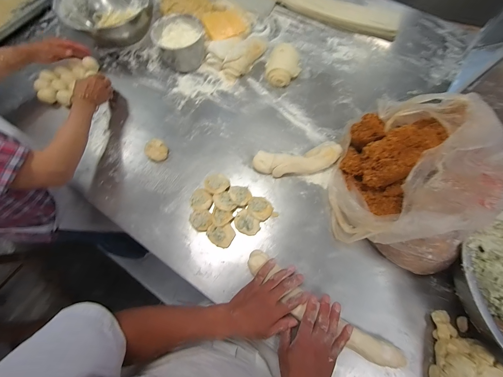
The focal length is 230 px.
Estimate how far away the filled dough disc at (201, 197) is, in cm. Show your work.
Endpoints: (190, 199), (212, 199)
Actual span ≈ 5.7 cm
Span in the image = 212 - 190 = 22 px
Depth = focal length * actual span / span in the image = 230 * 5.7 / 22 = 59.6 cm
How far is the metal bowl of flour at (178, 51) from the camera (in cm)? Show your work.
Endpoints: (178, 13), (179, 72)
Actual span ≈ 18.7 cm
Span in the image = sqrt((179 - 178)^2 + (72 - 13)^2) = 59 px
Depth = focal length * actual span / span in the image = 230 * 18.7 / 59 = 72.9 cm
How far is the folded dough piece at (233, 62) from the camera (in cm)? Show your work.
Endpoints: (207, 48), (267, 48)
Actual span ≈ 19.3 cm
Span in the image = 267 - 207 = 60 px
Depth = focal length * actual span / span in the image = 230 * 19.3 / 60 = 74.0 cm
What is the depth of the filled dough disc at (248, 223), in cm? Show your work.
Endpoints: (236, 214), (256, 233)
Actual span ≈ 6.7 cm
Span in the image = sqrt((256 - 236)^2 + (233 - 214)^2) = 28 px
Depth = focal length * actual span / span in the image = 230 * 6.7 / 28 = 55.0 cm
